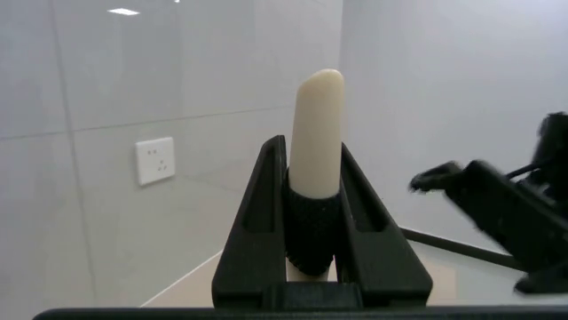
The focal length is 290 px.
Query: does pixel (x=373, y=210) exceed 2 in in distance from the camera
Write 1 for yes and 0 for no.
Result: 1
